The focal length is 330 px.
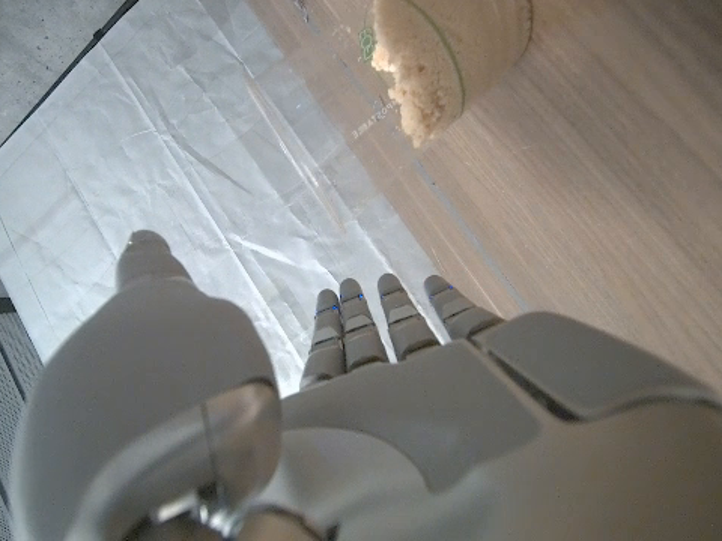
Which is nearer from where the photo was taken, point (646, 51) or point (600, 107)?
point (646, 51)

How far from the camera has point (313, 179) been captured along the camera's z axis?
27.35 inches

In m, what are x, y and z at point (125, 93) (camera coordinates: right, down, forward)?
(-0.566, -0.392, 0.733)

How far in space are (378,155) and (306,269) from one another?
0.830ft

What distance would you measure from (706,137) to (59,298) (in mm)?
1013

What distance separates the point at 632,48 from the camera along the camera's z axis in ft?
0.479

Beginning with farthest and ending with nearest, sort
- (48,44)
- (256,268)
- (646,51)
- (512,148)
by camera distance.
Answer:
(48,44) → (256,268) → (512,148) → (646,51)

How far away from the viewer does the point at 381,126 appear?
44.8 cm

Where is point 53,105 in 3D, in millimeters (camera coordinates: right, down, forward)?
(-780, -387, 744)

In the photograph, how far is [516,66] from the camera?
19.8 centimetres

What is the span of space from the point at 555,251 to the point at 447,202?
150 mm

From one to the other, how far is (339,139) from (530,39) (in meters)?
0.556

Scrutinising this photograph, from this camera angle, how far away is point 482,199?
331 mm

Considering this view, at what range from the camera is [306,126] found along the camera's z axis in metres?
0.706

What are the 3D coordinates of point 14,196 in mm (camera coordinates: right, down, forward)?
(-884, -177, 727)

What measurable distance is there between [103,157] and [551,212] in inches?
35.81

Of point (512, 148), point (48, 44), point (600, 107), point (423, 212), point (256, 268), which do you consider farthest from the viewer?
point (48, 44)

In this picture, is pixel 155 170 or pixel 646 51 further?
pixel 155 170

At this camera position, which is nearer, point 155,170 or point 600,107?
point 600,107

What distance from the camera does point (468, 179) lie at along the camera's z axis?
1.077 feet

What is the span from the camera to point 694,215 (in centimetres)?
16.8

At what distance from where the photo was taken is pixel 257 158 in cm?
70.4

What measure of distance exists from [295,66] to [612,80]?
2.163ft
